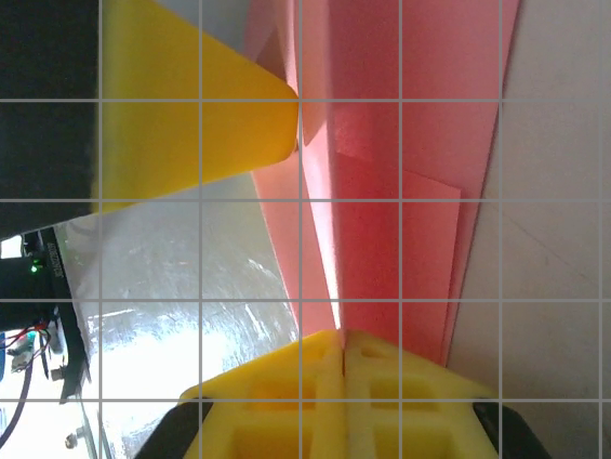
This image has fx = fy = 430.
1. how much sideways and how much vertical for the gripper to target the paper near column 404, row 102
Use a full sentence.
For a straight-on approach to the paper near column 404, row 102, shift the end effector 1.4cm right and 4.8cm up.
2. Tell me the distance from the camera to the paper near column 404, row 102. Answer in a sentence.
The distance from the camera to the paper near column 404, row 102 comes out to 9.8cm.
